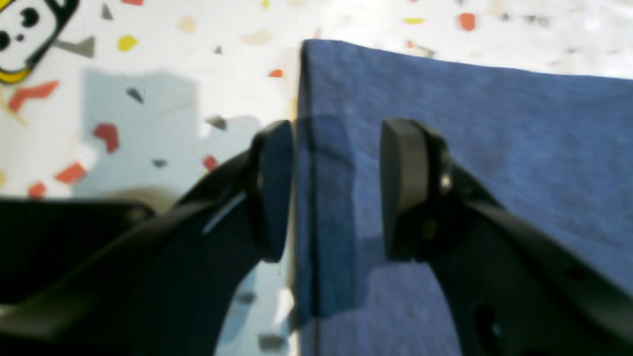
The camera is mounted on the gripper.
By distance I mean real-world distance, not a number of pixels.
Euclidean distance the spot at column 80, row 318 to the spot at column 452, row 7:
207 millimetres
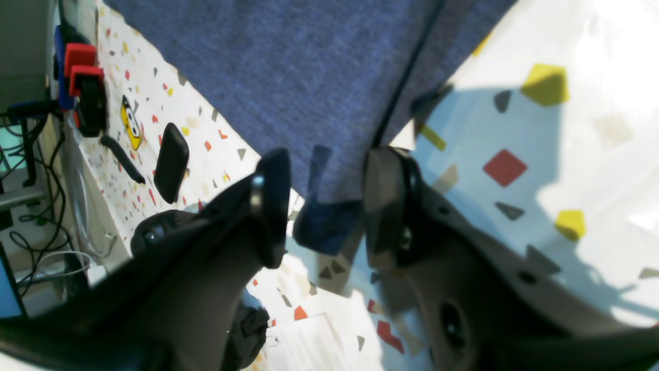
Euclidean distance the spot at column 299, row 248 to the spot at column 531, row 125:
126 millimetres
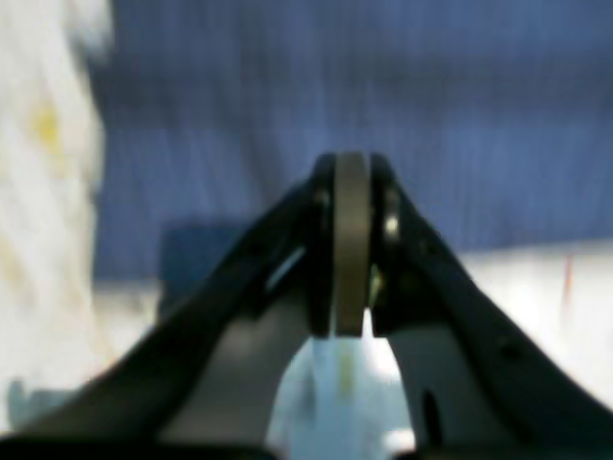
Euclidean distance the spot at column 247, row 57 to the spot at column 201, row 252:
74 millimetres
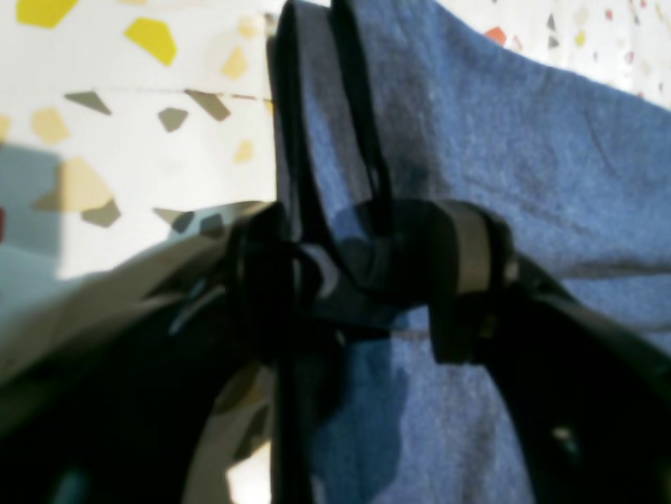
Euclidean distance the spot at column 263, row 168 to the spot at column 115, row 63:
48 millimetres
